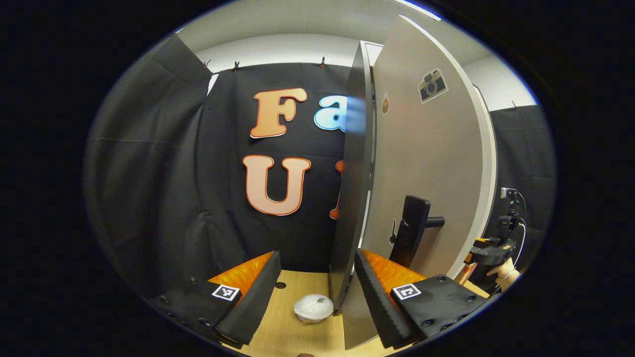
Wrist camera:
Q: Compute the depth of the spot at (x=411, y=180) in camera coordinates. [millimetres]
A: Roughly 182 mm.
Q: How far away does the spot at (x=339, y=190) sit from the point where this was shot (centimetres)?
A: Roughly 74.0 cm.
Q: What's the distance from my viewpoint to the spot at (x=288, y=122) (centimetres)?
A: Roughly 72.1 cm.
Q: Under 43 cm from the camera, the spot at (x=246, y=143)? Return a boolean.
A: False
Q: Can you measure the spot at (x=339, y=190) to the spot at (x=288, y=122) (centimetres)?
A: Roughly 45.1 cm.
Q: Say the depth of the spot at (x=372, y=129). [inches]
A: Roughly 12.5 in.
